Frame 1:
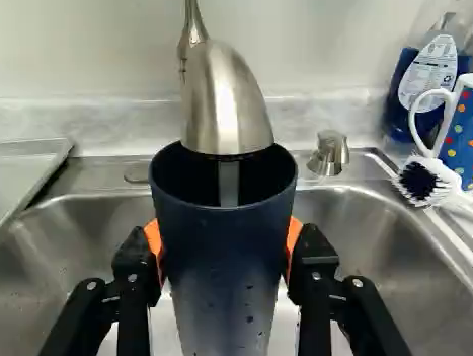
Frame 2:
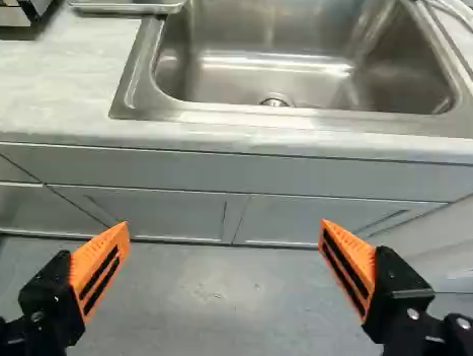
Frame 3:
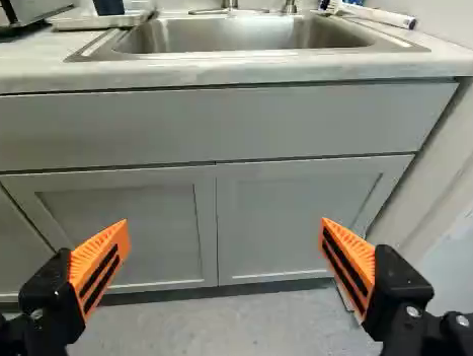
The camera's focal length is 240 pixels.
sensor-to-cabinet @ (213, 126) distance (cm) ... 44.7
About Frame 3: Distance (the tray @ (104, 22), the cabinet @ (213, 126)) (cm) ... 39.7
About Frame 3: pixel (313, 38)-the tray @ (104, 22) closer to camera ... tray @ (104, 22)
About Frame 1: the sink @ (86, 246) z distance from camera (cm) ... 37.9
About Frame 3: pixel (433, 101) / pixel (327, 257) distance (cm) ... 47.6
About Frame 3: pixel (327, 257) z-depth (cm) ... 17.3
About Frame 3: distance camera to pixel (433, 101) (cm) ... 47.2
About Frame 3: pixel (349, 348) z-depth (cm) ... 84.7
